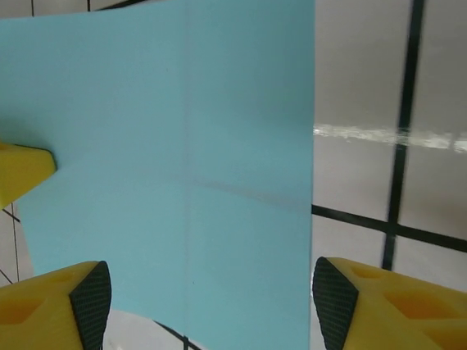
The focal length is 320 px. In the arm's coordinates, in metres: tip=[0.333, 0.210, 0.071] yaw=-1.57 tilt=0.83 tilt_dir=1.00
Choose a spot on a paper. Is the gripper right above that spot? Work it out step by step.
Paper: pixel (170, 107)
Going straight down, the gripper lands at: (302, 232)
Gap right in the picture ≈ -0.075 m
Gap up in the picture ≈ 0.057 m
Picture right, in the arm's axes = (cos(yaw), sin(yaw)) = (cos(-1.57), sin(-1.57)) = (0.001, -1.000)
Picture up, in the arm's axes = (-sin(yaw), cos(yaw)) = (1.000, 0.001)
Move = gap right * picture right + gap up * picture up = -0.075 * (0.001, -1.000) + 0.057 * (1.000, 0.001) = (0.057, 0.075) m
Target = tip + move = (0.333, 0.210) + (0.057, 0.075) = (0.390, 0.285) m
Distance to move = sqrt(0.057^2 + 0.075^2) = 0.094 m
Lined up (within 0.02 m)? 0.094 >= 0.02, so no
